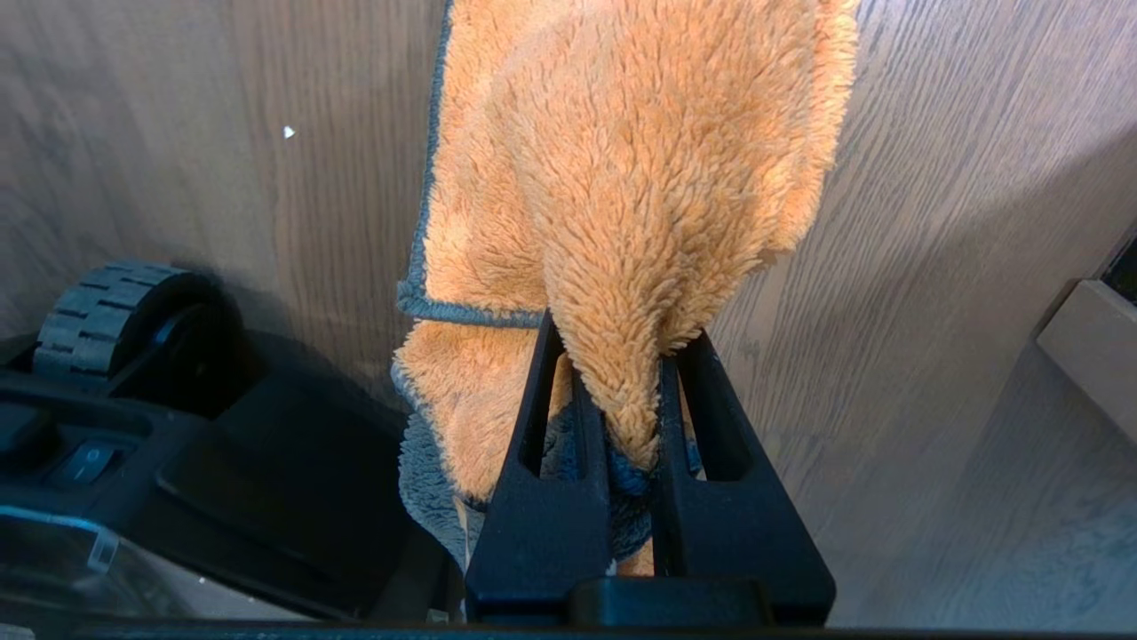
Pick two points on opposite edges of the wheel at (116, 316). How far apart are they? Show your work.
Physical size ≈ 6.5 cm
Edge pixels: (88, 273), (140, 352)
Size in the image = √((140 - 88)² + (352 - 273)²) = 95 px
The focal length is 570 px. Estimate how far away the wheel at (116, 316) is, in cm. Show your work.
Distance = focal length × physical size / size in the image = 570 × 6.5 / 95 = 39.0 cm
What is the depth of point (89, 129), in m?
0.409
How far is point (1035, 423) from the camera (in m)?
0.507
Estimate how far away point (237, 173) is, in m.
0.421
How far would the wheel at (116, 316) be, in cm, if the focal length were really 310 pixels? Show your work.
Distance = focal length × physical size / size in the image = 310 × 6.5 / 95 = 21.2 cm
